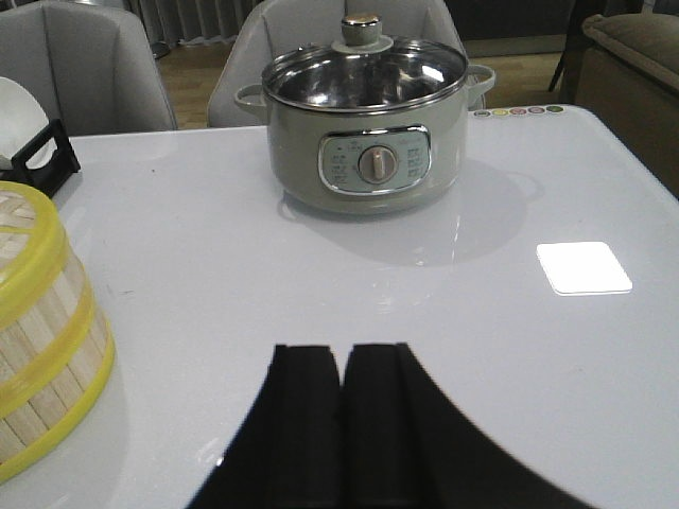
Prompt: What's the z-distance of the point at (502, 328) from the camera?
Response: 46.1 cm

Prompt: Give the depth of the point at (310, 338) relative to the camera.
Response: 46.6 cm

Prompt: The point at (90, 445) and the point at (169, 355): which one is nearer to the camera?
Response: the point at (90, 445)

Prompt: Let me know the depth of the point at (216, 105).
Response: 89.5 cm

